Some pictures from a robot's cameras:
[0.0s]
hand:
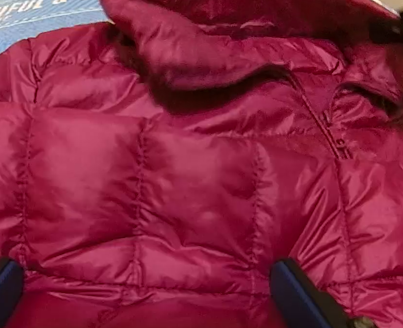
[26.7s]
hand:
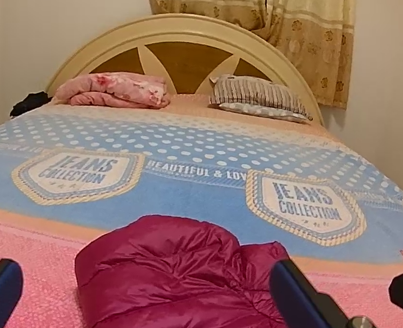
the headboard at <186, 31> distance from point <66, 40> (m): 0.863
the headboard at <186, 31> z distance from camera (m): 1.819
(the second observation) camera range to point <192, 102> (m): 1.776
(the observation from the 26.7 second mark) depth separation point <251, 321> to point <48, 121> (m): 0.804
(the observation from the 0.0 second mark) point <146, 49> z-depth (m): 0.142
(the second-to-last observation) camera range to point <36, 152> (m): 0.106
